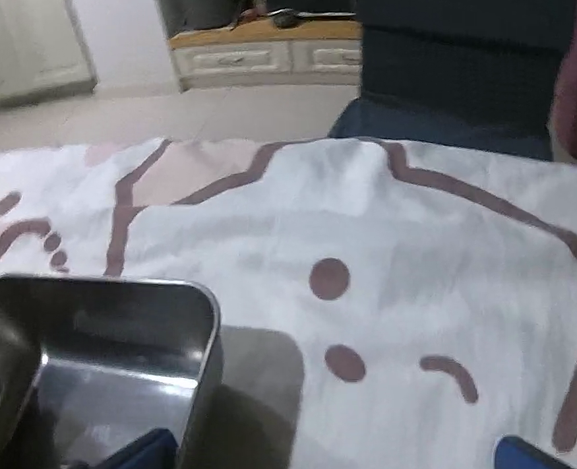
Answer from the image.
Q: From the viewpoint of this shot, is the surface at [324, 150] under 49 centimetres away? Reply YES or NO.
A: YES.
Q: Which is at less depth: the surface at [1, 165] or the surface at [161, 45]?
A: I'd say the surface at [1, 165].
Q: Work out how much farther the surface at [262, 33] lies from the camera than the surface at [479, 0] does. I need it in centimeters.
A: by 107.5 centimetres
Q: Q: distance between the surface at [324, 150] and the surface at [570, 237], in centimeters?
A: Close to 15.2 centimetres.
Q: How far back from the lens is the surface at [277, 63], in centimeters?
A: Depth: 187.1 centimetres.
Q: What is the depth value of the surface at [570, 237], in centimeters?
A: That's 22.7 centimetres.
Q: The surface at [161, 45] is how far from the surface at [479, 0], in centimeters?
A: Approximately 151.9 centimetres.
